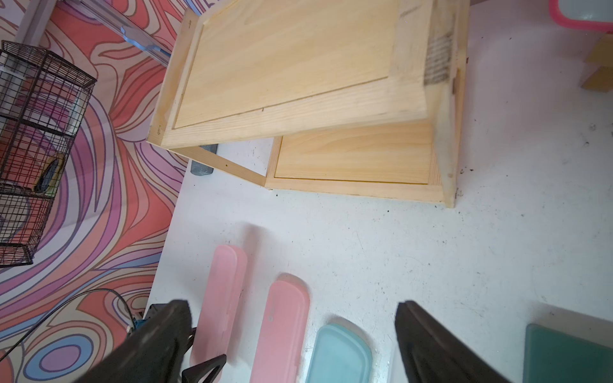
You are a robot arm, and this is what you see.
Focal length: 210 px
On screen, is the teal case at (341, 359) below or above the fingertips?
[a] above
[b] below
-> [b]
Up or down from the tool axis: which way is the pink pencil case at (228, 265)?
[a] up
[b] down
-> [b]
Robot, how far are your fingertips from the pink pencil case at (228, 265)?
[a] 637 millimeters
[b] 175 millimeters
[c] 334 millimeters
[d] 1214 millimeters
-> [c]
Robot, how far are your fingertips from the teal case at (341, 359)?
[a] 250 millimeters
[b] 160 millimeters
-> [a]
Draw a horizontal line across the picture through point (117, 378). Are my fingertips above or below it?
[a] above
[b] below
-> [a]
